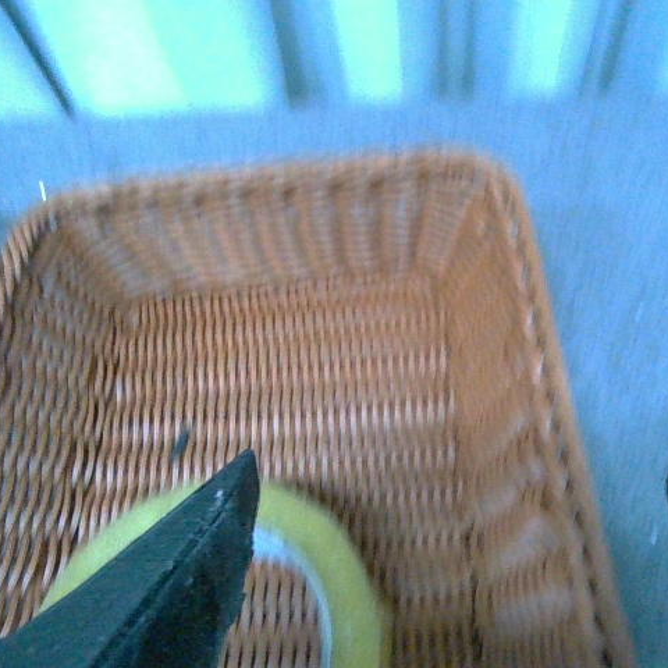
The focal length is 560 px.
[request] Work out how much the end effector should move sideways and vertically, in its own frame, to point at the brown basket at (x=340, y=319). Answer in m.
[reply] left by 0.044 and down by 0.066
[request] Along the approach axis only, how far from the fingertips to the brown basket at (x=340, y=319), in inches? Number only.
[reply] 7.1
